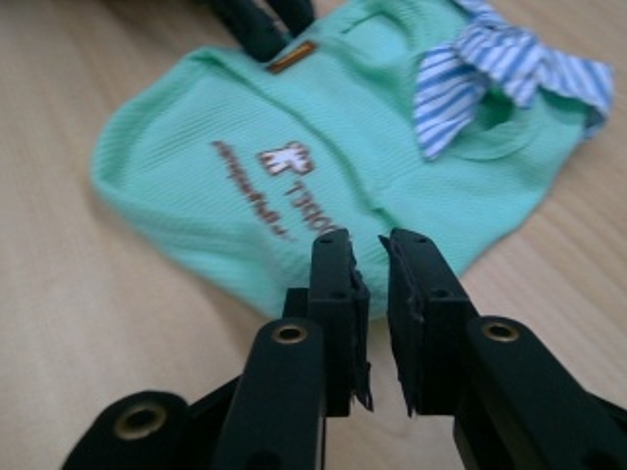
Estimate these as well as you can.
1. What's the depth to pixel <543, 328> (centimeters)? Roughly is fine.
About 17 cm
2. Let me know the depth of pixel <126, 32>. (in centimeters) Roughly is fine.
About 25 cm
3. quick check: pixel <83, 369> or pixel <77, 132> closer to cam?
Pixel <83, 369>
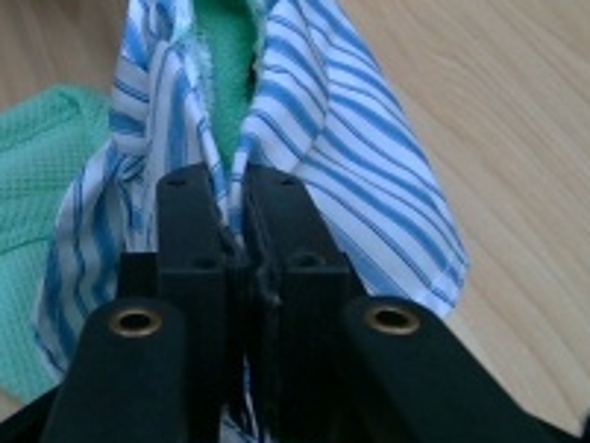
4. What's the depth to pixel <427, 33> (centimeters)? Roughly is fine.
About 30 cm
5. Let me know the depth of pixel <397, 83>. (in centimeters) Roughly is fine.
About 28 cm
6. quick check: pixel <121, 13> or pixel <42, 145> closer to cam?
Pixel <42, 145>
